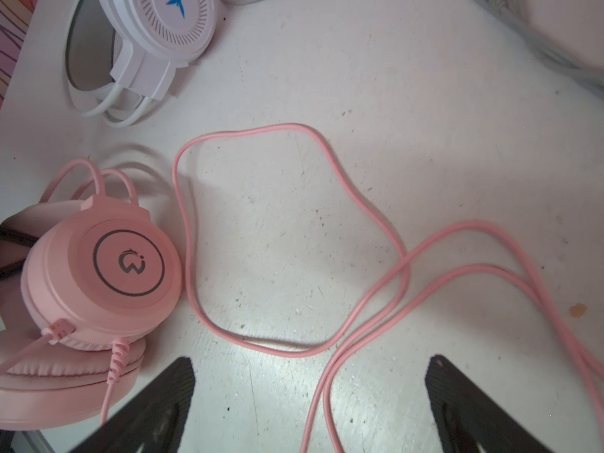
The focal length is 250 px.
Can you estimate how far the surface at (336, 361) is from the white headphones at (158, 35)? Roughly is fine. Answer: Approximately 29 cm
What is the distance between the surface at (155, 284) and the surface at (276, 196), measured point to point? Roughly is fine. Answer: Approximately 12 cm
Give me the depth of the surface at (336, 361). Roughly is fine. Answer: Approximately 18 cm
